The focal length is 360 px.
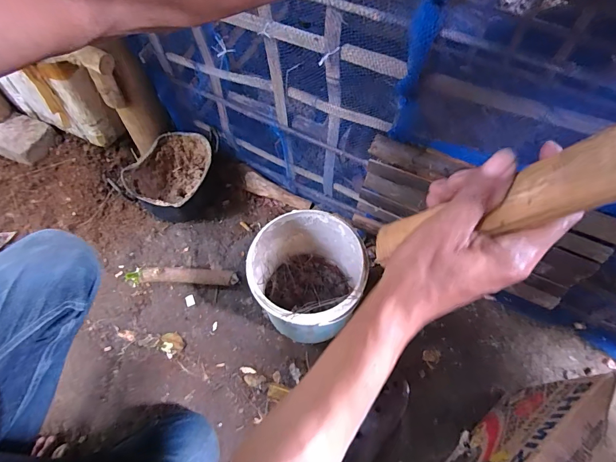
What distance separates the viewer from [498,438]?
0.488 meters

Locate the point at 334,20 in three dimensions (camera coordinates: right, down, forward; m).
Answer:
(0.031, -0.250, 0.428)

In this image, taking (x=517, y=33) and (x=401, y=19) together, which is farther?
(x=401, y=19)

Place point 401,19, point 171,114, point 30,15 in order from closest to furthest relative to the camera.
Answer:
1. point 30,15
2. point 401,19
3. point 171,114

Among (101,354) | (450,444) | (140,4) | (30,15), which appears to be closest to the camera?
(30,15)

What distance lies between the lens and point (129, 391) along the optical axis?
629mm

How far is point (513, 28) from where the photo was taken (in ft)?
1.147

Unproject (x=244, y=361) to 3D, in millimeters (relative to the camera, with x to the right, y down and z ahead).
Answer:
(-118, 242, 663)

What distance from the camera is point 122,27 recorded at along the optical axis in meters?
0.213

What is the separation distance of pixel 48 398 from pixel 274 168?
56.9 cm

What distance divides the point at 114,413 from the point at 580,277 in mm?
776

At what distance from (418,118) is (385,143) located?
2.49 inches

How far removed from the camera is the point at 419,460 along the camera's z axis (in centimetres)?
59.7

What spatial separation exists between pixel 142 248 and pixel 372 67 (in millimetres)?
588

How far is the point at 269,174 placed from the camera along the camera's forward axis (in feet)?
2.701

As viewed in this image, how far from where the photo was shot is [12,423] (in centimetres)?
44.3

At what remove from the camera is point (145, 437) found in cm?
48.9

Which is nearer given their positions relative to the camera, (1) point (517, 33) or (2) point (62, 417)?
(1) point (517, 33)

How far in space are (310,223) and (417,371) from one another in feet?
1.141

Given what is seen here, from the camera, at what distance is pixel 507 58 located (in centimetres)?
37.5

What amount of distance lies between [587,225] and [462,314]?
0.295m

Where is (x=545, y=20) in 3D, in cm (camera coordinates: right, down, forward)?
(21.4, -19.0, 33.1)

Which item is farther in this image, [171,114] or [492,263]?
[171,114]
